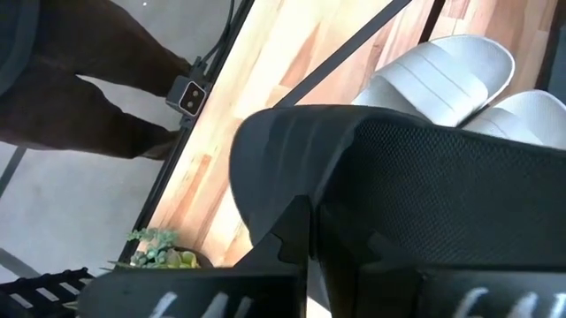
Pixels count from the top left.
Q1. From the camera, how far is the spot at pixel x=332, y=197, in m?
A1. About 0.12 m.

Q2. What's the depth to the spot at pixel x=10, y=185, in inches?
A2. 64 in, roughly.

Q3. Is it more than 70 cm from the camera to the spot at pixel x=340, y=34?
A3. No.

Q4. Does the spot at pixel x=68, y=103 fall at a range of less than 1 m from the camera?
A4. Yes.

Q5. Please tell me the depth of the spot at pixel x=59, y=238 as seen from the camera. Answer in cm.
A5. Its depth is about 148 cm.

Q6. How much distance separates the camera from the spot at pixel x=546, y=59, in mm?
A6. Roughly 356 mm.

